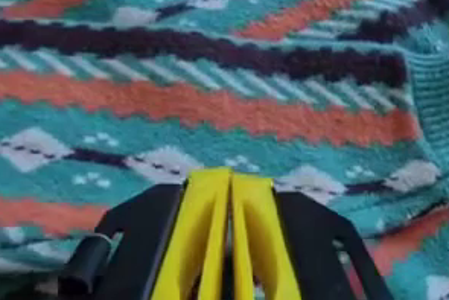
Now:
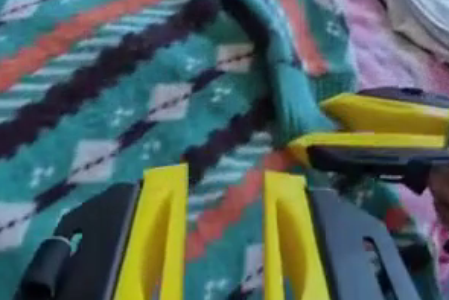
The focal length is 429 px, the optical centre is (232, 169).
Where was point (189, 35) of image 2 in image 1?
[435, 21]
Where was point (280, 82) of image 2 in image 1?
out of view
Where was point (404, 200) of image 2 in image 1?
out of view
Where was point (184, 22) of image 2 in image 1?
[429, 8]
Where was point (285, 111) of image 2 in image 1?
out of view
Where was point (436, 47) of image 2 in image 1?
out of view
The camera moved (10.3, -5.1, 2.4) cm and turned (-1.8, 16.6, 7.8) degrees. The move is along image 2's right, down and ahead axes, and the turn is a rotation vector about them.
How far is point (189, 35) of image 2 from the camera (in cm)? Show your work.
Same point in image 1: (435, 21)
Lens distortion: too large to triangulate
Depth by eye ≈ 39.4 cm
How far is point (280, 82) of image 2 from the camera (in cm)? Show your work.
Same point in image 1: out of view, so can't triangulate
Depth by eye ≈ 38.5 cm
